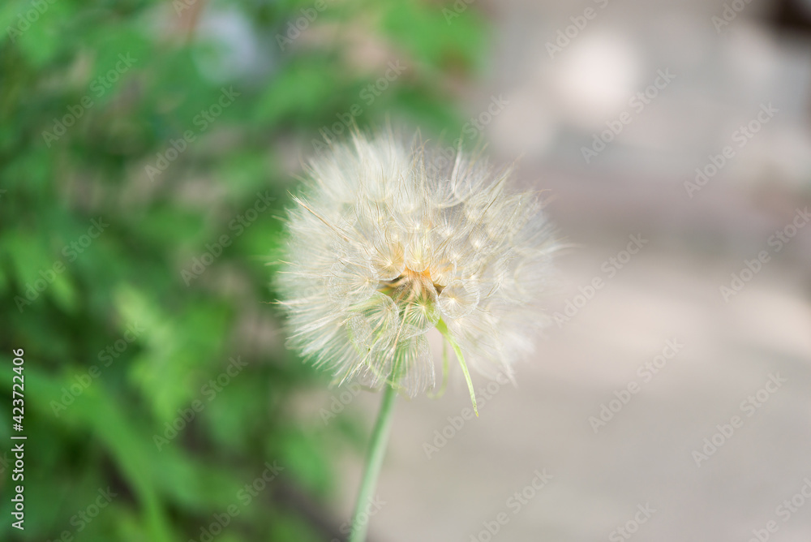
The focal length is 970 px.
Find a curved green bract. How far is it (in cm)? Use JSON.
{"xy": [461, 359], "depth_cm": 26.6}
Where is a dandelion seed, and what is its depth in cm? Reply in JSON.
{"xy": [412, 264], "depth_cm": 29.5}
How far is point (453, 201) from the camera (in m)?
0.305
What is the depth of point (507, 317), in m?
0.307
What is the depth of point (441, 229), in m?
0.295
